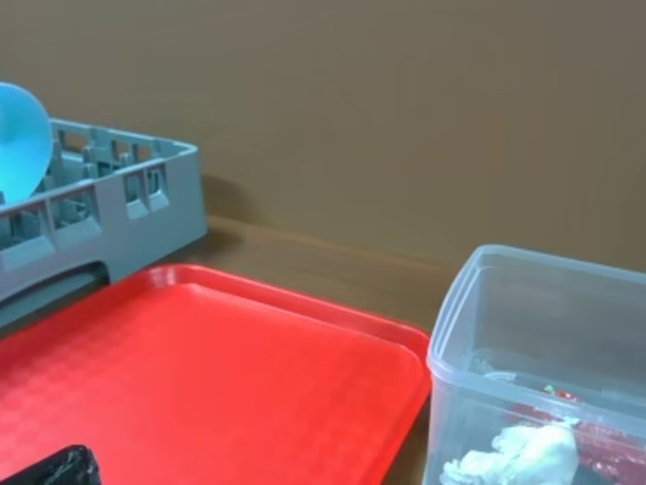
### Camera distance of the spot at pixel (93,7), in cm? Format: JSON
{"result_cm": 70.7}

### What is the depth value of the spot at pixel (126,454), in cm? Format: JSON
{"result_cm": 34.5}

### What's the extra depth of the spot at pixel (238,60) beyond the spot at pixel (219,319), in cm? Format: JSON
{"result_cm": 15.2}

### which one is more distant the spot at pixel (475,323) or the spot at pixel (363,13)
Format: JSON
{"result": "spot at pixel (363,13)"}

